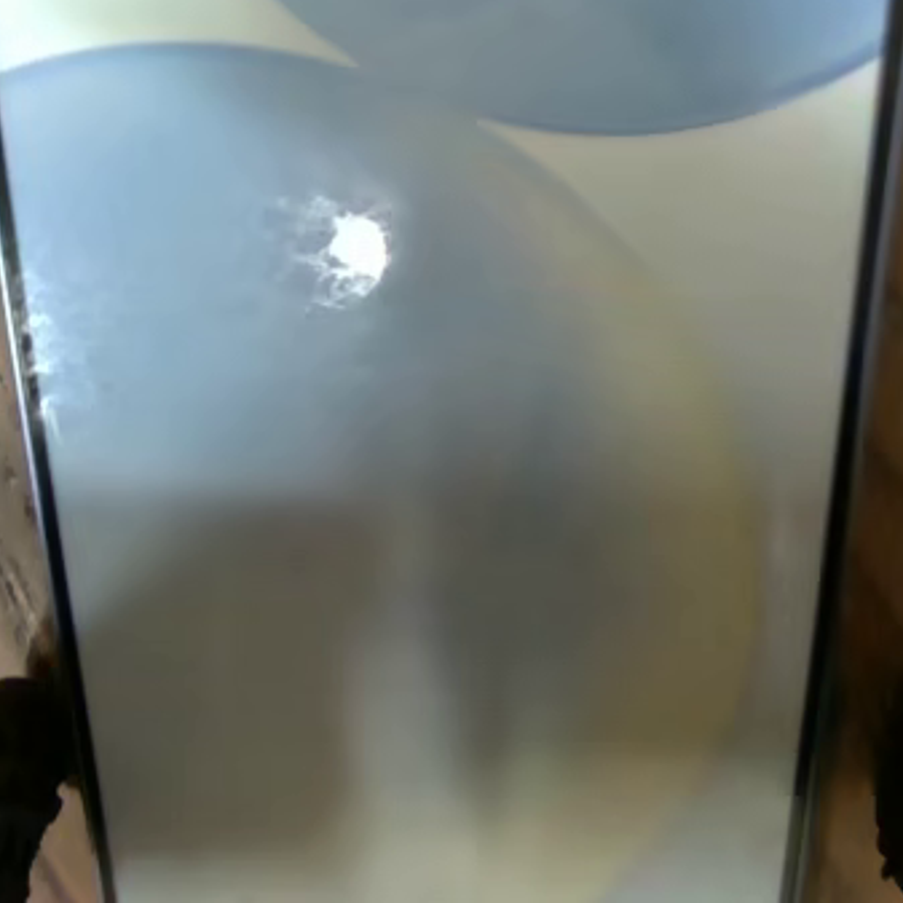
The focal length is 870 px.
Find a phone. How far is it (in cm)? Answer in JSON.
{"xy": [438, 191], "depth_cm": 7.7}
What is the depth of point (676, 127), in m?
0.076
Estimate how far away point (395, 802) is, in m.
0.095
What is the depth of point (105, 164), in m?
0.077
